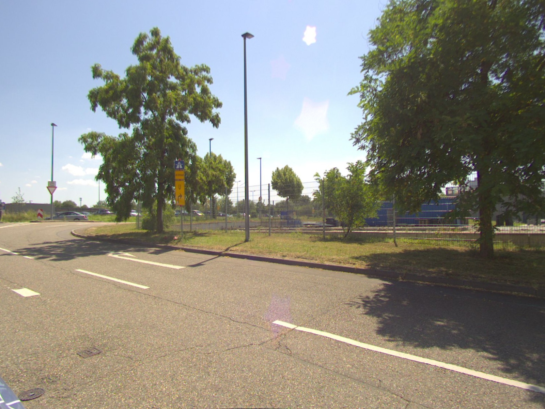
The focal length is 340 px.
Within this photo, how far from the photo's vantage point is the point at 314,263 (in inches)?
339

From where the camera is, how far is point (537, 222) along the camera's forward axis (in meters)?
6.20

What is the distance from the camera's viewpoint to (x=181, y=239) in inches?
579

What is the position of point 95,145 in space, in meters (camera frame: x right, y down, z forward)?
(-8.48, -2.74, 15.88)

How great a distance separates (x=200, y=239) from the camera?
14420 mm

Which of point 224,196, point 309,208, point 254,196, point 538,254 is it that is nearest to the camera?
point 538,254

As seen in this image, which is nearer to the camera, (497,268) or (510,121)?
(510,121)

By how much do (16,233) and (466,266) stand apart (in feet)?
74.3

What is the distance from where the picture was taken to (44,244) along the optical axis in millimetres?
14125

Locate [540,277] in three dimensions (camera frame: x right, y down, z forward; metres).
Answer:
(5.09, 1.35, 6.75)

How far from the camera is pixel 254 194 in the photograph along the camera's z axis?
1436 centimetres

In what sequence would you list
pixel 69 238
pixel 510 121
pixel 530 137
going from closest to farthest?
pixel 530 137, pixel 510 121, pixel 69 238

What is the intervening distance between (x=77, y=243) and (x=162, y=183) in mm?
5235

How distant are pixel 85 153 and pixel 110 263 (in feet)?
27.9

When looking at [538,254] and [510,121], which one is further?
[538,254]

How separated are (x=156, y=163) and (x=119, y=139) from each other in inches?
165

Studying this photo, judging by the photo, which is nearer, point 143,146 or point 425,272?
point 425,272

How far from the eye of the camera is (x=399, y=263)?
8300mm

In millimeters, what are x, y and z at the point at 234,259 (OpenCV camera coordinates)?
(-1088, 1491, 9505)

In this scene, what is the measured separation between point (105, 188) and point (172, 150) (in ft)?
15.0

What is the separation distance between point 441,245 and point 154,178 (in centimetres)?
1070

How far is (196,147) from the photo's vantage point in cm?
1855

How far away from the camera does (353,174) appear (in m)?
12.3
